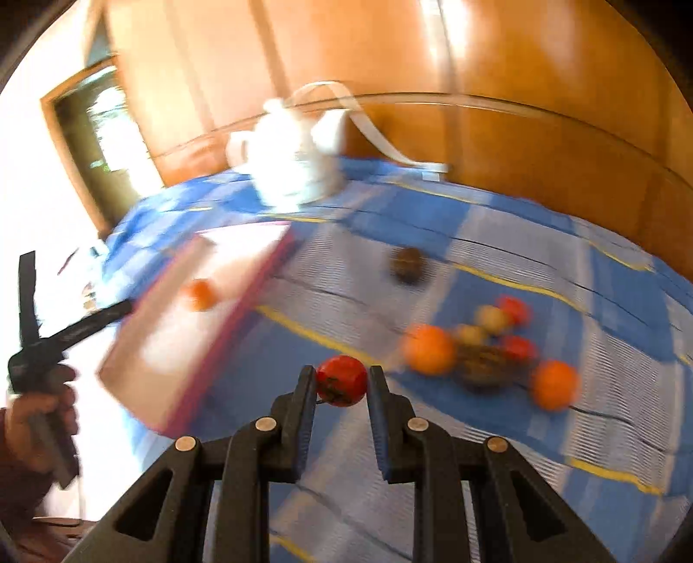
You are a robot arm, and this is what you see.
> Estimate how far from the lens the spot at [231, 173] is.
It's 28.7 inches away.
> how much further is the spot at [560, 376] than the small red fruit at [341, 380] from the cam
by 1.2 inches
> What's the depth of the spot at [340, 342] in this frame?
The camera is 9.1 inches from the spot at [340, 342].
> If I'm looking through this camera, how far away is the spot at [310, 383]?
Estimated at 4.0 inches.
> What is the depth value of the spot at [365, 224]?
It's roughly 13.6 inches from the lens.
